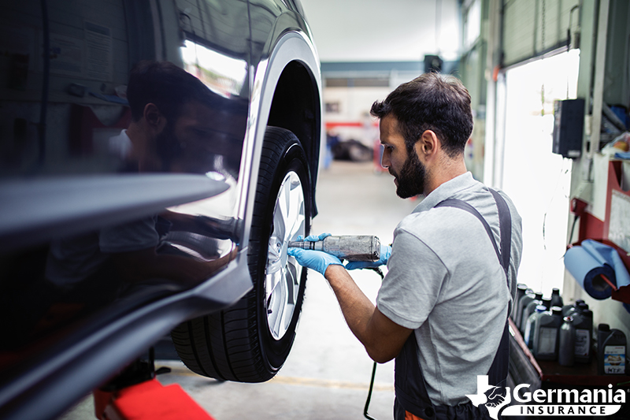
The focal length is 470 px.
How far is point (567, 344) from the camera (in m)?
2.350
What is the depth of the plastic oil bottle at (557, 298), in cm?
270.5
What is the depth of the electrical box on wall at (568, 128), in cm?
308.6
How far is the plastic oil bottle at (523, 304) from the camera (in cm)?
283.4
